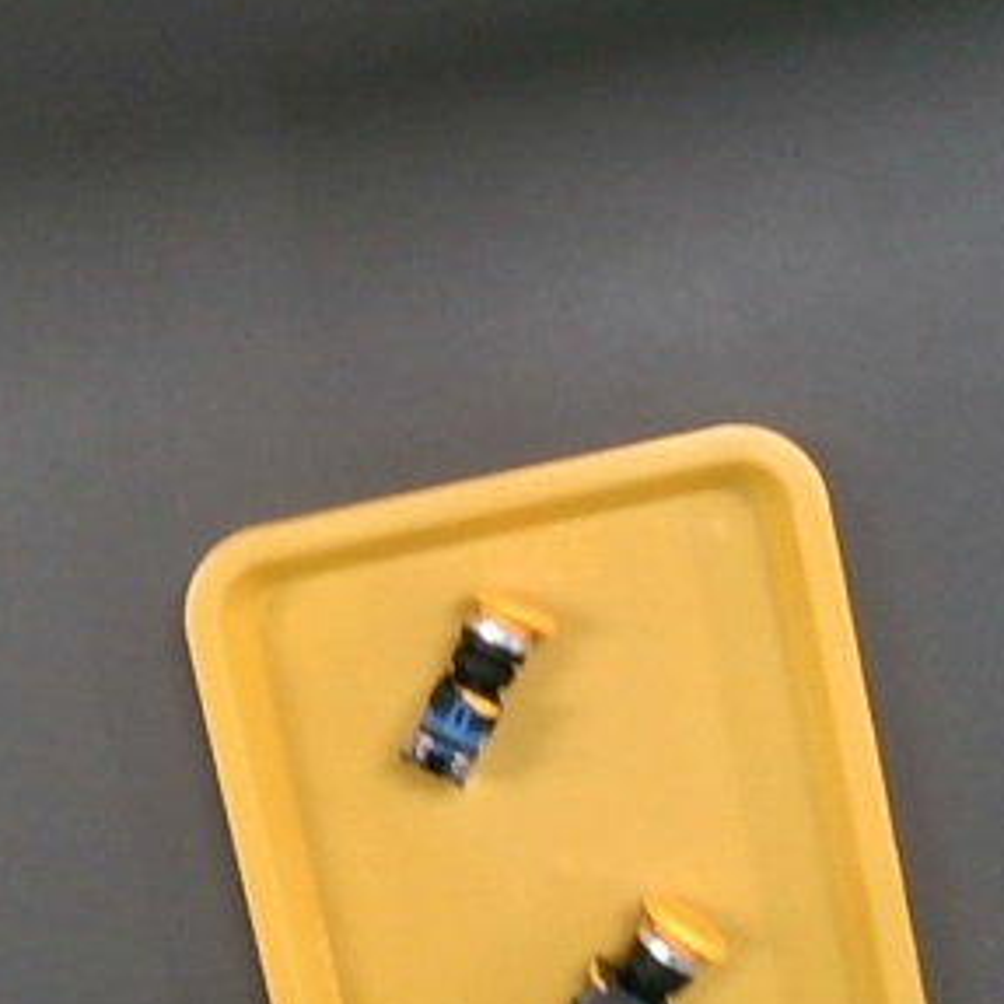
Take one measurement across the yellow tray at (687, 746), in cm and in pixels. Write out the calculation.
True span ≈ 26.4 cm
Edges: (256, 930), (888, 805)
Span in the image = √((888 − 256)² + (930 − 805)²) = 644 px
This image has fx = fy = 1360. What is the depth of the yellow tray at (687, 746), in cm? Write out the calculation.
Distance from the camera = focal length × true span ÷ span in the image = 1360 × 26.4 ÷ 644 = 55.8 cm
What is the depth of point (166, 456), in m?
0.585
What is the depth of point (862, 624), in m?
0.565
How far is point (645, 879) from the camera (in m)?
0.582
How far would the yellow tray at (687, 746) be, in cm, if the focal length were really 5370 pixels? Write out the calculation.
Distance from the camera = focal length × true span ÷ span in the image = 5370 × 26.4 ÷ 644 = 220.1 cm
